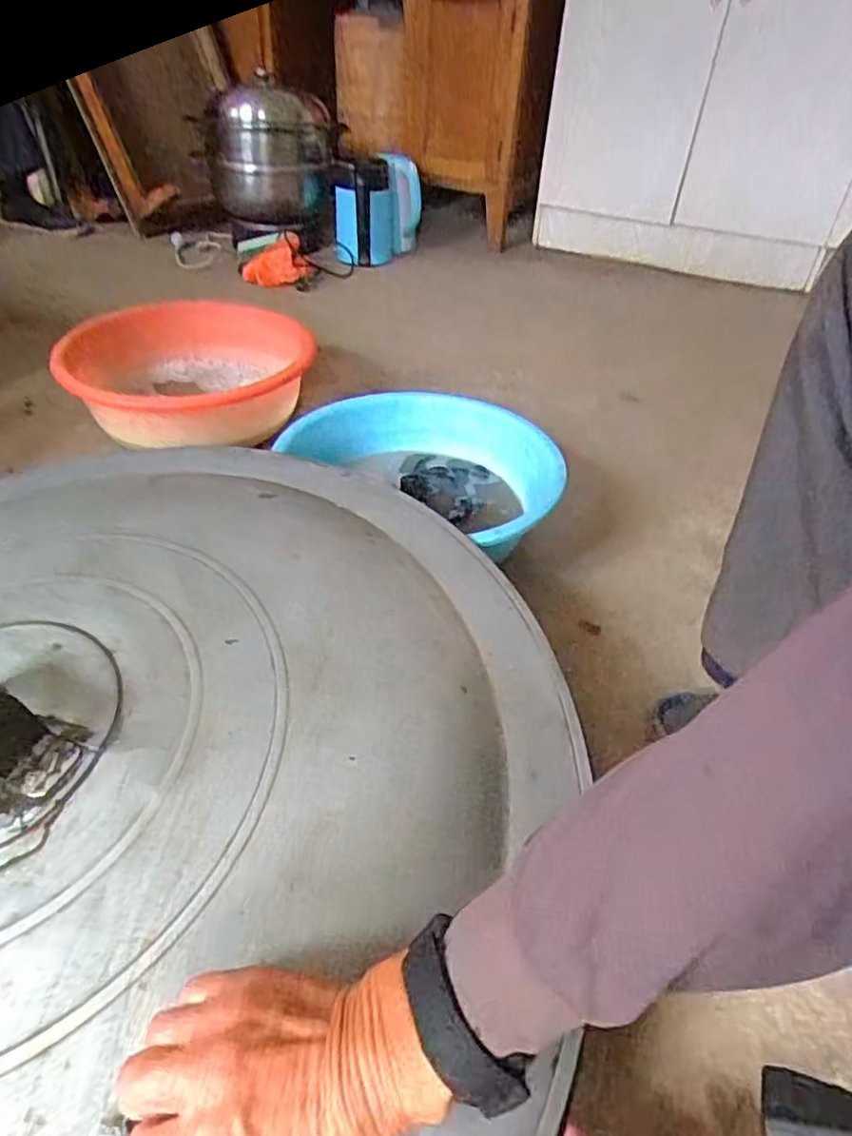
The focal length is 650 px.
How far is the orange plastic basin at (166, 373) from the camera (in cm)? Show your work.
Edge pixels: (48, 363), (316, 355)
True size ≈ 41.6 cm
Apparent size = √((316 - 48)² + (363 - 355)²) = 268 px
Depth = focal length · true size / apparent size = 650 · 41.6 / 268 = 100.9 cm
